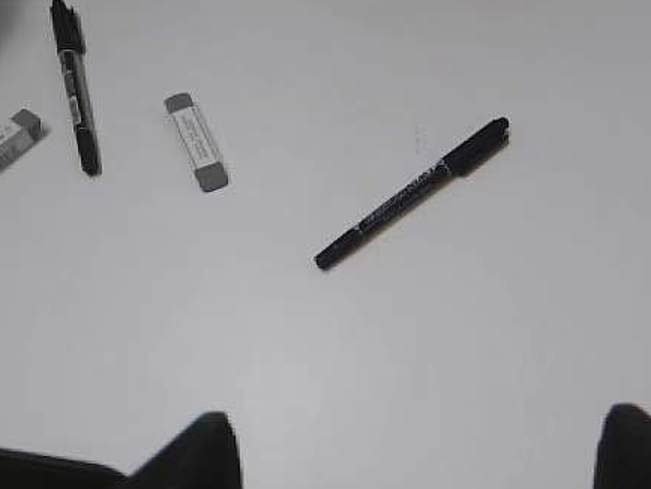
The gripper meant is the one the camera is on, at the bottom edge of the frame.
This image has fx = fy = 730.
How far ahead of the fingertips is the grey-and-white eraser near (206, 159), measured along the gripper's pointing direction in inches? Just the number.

11.9

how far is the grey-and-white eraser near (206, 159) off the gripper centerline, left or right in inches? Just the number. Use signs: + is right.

-4.4

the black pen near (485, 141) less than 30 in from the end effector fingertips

Yes

